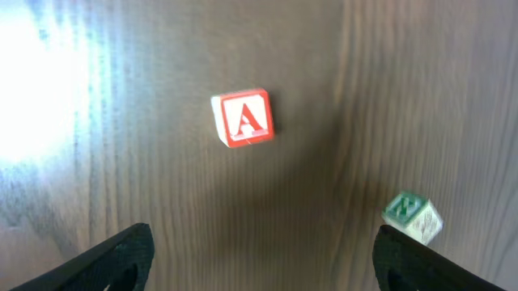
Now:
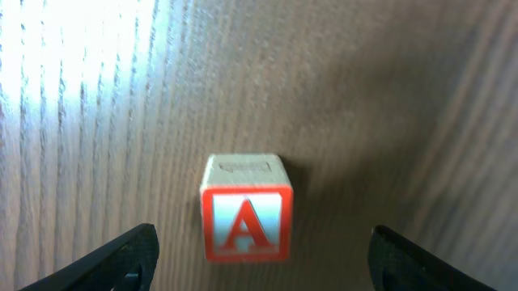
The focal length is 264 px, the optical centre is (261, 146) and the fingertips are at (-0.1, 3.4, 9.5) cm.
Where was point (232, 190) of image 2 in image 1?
[234, 96]
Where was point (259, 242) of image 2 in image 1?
[256, 128]
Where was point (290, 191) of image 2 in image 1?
[266, 94]
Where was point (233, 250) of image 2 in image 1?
[242, 136]
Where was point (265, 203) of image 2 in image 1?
[254, 102]
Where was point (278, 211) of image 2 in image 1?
[262, 106]
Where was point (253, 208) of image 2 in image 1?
[248, 108]
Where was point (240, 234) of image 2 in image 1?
[244, 125]
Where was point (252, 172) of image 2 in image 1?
[241, 91]
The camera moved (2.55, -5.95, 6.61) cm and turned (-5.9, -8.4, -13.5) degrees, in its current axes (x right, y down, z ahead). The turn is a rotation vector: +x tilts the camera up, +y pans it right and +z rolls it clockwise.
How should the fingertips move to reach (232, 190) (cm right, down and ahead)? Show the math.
Same point in image 1: (234, 96)
Lens distortion: small
Without the rotation = (234, 96) rotated by (5.9, 8.4, 13.5) degrees = (288, 67)
Disparity in y = 67 - 190 = -123 px
Pixels from centre = 67 - 146 = -79 px
Depth = (focal length * move down - pixels from centre * move ahead) / disparity = (264 * (-5.95) - (-79) * 6.61) / (-123) = (-1570.8 - (-522.19)) / (-123) = -1048.61 / (-123) = 8.5 cm
Right of the camera = (x - centre x) * depth / focal length = (232 - 261) * 8.5 / 264 = -0.9 cm
Down from the camera = (y - centre y) * depth / focal length = (190 - 146) * 8.5 / 264 = 1.4 cm
From the fingertips = (right, down, depth) - fingertips = (-0.9, 1.4, 8.5) - (-0.1, 3.4, 9.5) = (-0.8, -2.0, -1.0) cm
Would closing now pinch that exact spot? no
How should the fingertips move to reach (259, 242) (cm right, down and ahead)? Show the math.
Same point in image 1: (256, 128)
Lens distortion: small
Without the rotation = (256, 128) rotated by (5.9, 8.4, 13.5) degrees = (302, 104)
Disparity in y = 104 - 242 = -138 px
Pixels from centre = 104 - 146 = -42 px
Depth = (focal length * move down - pixels from centre * move ahead) / disparity = (264 * (-5.95) - (-42) * 6.61) / (-138) = (-1570.8 - (-277.62)) / (-138) = -1293.18 / (-138) = 9.4 cm
Right of the camera = (x - centre x) * depth / focal length = (259 - 261) * 9.4 / 264 = -0.1 cm
Down from the camera = (y - centre y) * depth / focal length = (242 - 146) * 9.4 / 264 = 3.4 cm
From the fingertips = (right, down, depth) - fingertips = (-0.1, 3.4, 9.4) - (-0.1, 3.4, 9.5) = (0.0, 0.0, -0.1) cm
Would closing now pinch that exact spot? yes
